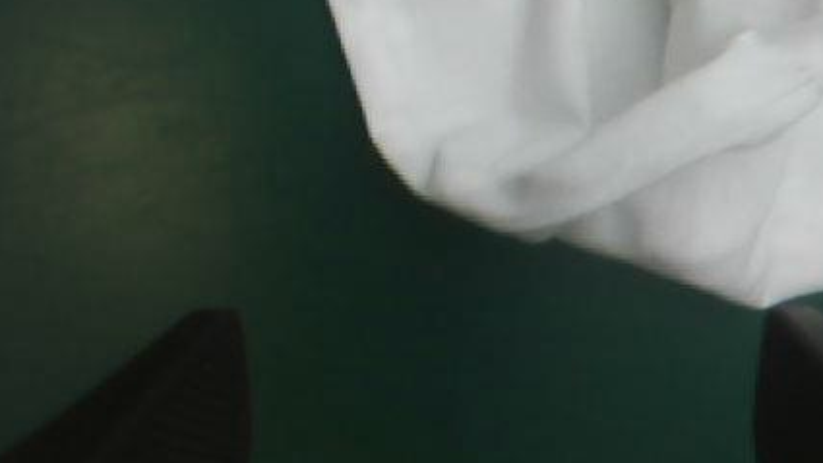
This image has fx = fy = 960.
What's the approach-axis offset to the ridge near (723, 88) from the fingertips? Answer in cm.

9.9

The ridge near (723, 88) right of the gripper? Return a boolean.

True

